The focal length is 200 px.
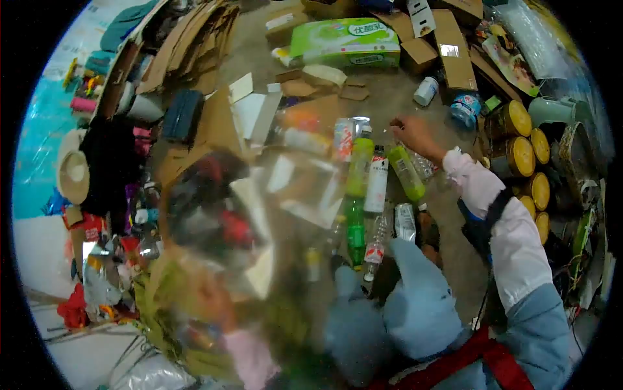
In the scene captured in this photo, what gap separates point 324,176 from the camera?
64.1 cm

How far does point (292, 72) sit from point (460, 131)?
2.170ft

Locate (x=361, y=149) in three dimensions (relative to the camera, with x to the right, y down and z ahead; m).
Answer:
(0.136, -0.184, 0.608)

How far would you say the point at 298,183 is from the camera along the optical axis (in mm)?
657

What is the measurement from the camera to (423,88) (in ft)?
1.70

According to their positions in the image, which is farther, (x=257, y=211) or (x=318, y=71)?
(x=318, y=71)

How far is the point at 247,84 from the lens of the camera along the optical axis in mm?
720

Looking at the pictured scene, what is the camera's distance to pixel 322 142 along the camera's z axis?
2.041 feet

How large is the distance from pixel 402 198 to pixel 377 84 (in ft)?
1.34

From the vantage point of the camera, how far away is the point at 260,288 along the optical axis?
27.6cm

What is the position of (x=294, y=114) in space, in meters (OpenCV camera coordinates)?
(-0.080, -0.309, 0.608)

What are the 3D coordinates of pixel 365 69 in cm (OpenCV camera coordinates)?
(16.7, -49.2, 57.5)

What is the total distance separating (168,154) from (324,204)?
919mm

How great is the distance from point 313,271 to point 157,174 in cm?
111.7

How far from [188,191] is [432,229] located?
70.6 centimetres

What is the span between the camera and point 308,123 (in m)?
0.61

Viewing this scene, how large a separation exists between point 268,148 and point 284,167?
0.10 metres

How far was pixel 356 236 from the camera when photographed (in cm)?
63.0

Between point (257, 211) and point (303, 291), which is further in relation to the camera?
point (303, 291)

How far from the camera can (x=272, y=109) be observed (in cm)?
66.3
